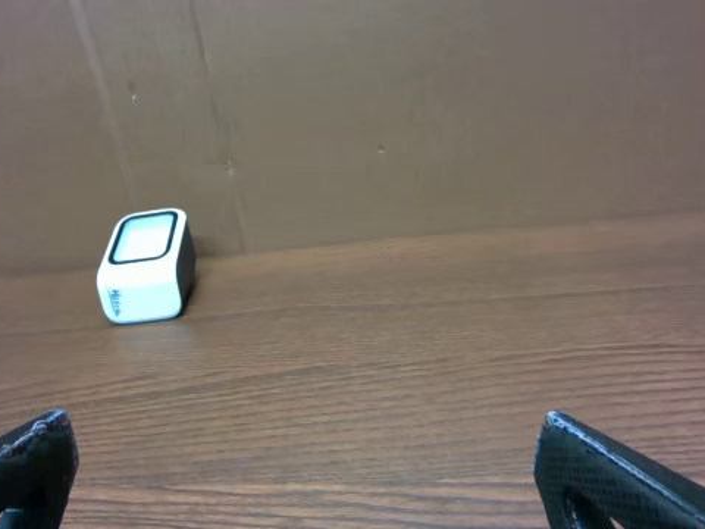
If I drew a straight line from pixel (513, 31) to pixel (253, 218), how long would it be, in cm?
37.4 centimeters
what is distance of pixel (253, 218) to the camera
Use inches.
24.9 inches
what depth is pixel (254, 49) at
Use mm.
540 millimeters
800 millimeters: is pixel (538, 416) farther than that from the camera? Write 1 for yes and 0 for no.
0
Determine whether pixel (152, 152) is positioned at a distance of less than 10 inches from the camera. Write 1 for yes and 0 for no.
0
